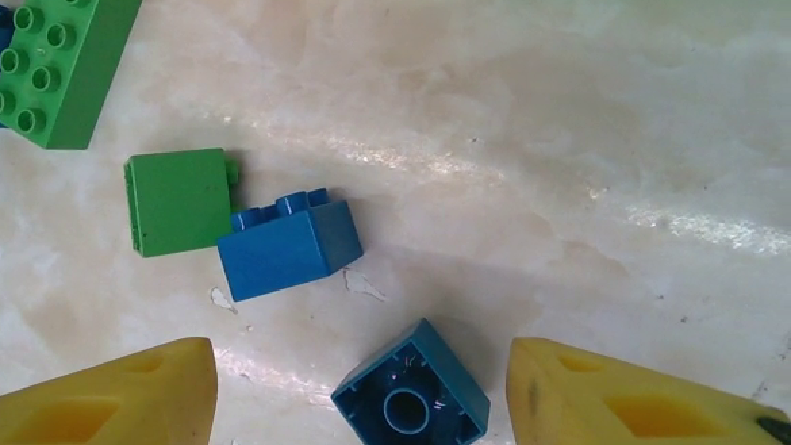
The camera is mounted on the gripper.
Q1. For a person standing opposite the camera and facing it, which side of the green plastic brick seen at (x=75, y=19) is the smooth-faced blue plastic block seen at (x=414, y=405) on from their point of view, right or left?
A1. left

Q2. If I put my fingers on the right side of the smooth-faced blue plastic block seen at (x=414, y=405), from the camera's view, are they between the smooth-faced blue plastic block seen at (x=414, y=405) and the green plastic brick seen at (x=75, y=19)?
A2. no

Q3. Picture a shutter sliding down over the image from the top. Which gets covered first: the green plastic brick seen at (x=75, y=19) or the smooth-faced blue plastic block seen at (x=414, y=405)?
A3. the green plastic brick

